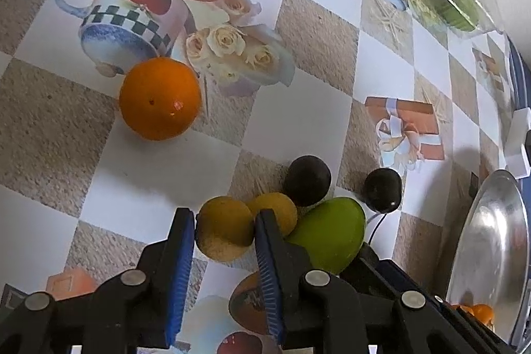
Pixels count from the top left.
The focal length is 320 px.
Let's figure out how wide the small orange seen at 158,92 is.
Approximately 1.4 in.
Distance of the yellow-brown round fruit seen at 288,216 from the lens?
Approximately 5.9 in.
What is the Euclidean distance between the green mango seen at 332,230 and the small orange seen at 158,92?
Approximately 4.1 in.
